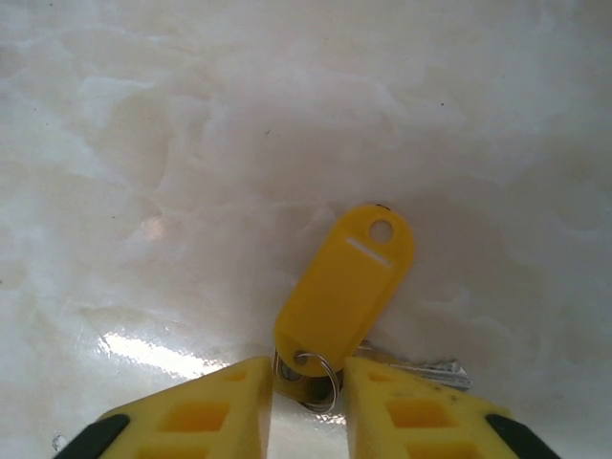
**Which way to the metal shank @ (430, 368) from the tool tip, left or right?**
Right.

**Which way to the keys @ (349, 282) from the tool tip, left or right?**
Right.

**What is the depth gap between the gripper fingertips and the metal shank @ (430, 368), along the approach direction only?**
0.006 m.

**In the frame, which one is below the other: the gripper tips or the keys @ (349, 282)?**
The gripper tips.

